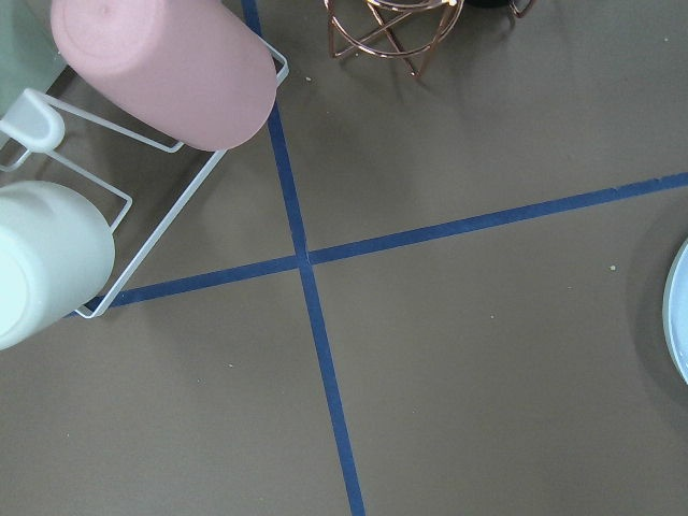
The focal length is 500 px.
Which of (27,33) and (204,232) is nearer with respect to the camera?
(27,33)

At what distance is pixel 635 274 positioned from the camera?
1.211 feet

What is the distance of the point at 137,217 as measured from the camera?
1.203 ft

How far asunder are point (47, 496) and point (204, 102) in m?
0.32

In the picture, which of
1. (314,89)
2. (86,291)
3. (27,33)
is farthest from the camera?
(314,89)

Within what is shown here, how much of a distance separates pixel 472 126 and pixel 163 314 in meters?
0.27

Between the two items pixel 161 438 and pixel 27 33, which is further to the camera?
pixel 161 438

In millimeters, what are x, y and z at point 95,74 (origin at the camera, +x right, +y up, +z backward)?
(-102, 77, -205)

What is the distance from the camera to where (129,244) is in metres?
0.37

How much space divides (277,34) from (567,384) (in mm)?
333

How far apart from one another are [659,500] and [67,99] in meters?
0.53

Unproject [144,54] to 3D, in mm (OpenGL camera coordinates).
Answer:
(-81, 84, -203)

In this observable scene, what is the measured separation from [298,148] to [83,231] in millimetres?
160

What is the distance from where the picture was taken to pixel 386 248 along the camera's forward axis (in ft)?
1.21

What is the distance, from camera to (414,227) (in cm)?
36.7

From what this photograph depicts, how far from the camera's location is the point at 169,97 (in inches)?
8.98

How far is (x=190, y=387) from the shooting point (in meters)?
0.37

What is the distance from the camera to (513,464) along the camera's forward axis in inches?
14.57

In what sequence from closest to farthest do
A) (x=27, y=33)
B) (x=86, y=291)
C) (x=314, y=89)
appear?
(x=86, y=291)
(x=27, y=33)
(x=314, y=89)

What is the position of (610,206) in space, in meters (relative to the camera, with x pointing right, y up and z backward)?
(0.196, 0.040, -0.368)

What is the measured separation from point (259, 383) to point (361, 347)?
80mm

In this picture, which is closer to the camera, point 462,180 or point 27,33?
point 27,33

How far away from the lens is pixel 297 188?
1.203 ft
